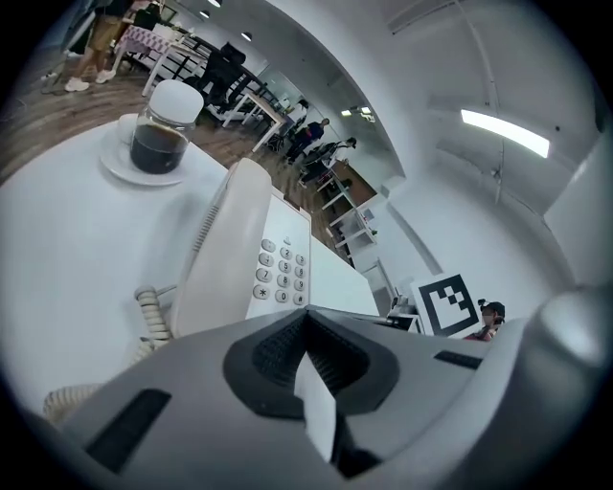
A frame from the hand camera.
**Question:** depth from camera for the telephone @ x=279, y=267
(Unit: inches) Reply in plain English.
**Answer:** The camera sees the telephone @ x=279, y=267 at a depth of 6.9 inches.

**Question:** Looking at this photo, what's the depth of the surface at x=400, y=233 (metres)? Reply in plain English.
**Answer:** The surface at x=400, y=233 appears at a camera distance of 2.595 metres.

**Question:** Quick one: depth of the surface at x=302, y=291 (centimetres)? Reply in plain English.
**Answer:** The distance from the camera to the surface at x=302, y=291 is 18.7 centimetres.

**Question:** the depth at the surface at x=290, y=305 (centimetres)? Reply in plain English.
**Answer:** In this image, the depth of the surface at x=290, y=305 is roughly 16.5 centimetres.

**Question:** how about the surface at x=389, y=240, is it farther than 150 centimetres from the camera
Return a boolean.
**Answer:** True

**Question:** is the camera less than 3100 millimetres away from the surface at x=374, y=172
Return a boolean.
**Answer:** False

